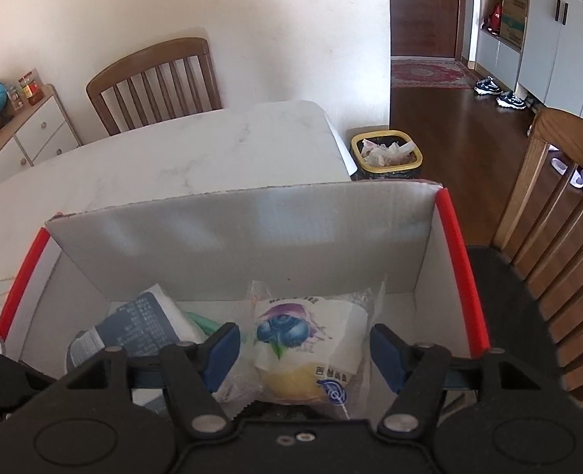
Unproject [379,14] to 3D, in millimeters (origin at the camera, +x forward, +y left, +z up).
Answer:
(879, -284, 753)

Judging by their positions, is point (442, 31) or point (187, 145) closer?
point (187, 145)

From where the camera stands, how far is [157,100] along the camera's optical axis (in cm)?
104.8

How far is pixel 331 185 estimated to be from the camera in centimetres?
16.7

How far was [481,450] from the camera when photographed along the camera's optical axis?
0.040 meters

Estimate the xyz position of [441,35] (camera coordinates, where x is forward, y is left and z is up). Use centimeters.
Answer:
(224.8, -129.5, 180.4)

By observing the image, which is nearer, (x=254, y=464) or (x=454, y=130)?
(x=254, y=464)

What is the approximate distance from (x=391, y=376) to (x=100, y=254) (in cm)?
22.1

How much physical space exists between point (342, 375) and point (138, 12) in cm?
121.2

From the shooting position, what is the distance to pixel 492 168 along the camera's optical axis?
1.453 metres

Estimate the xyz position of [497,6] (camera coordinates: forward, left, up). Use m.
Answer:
(1.588, -1.489, 1.748)

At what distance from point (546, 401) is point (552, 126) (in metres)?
0.546

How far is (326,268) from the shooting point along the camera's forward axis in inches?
8.61

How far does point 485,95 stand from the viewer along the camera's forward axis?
1.934m

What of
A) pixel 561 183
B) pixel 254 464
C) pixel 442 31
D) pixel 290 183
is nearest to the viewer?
pixel 254 464

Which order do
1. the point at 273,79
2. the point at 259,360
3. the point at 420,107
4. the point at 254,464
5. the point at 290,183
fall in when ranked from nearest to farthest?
the point at 254,464, the point at 259,360, the point at 290,183, the point at 273,79, the point at 420,107

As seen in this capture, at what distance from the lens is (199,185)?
0.371 meters

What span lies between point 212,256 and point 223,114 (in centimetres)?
33.9

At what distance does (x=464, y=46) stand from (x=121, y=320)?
311.4cm

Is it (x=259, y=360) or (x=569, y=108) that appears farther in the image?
(x=569, y=108)

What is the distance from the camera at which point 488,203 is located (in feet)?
4.279

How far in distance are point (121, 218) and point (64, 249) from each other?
0.249ft

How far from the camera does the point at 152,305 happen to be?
0.205 meters
